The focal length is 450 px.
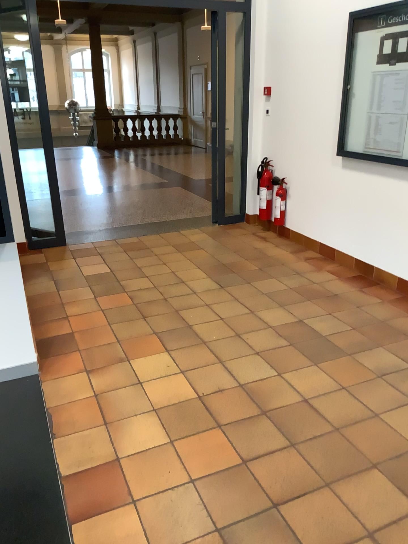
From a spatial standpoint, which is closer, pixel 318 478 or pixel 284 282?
pixel 318 478

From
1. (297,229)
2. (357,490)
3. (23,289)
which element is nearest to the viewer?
(357,490)

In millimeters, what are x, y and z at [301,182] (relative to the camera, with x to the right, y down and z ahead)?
(1004, -848, 4605)

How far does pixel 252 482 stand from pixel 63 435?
0.90 metres

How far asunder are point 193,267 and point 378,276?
5.29 ft

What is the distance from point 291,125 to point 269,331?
2.49m

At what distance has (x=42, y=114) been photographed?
431 cm

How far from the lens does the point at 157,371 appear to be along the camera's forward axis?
8.61ft

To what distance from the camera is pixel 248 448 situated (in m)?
2.05

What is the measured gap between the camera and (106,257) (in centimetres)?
438

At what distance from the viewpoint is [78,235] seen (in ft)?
16.2

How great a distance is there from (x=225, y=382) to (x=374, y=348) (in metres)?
1.02

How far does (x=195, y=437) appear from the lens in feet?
6.93

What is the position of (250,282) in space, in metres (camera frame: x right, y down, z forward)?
(0.40, 0.14, 3.84)

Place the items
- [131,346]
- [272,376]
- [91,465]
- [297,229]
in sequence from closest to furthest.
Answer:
[91,465]
[272,376]
[131,346]
[297,229]

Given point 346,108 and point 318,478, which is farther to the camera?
point 346,108

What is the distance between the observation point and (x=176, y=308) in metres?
3.40

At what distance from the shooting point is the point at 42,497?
5.92 feet

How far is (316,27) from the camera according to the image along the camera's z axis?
407cm

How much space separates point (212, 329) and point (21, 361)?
1.22 metres

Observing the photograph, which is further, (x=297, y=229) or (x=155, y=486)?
(x=297, y=229)

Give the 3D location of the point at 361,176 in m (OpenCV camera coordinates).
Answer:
(1.34, -0.76, 3.82)

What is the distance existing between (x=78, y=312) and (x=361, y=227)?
2.47 m
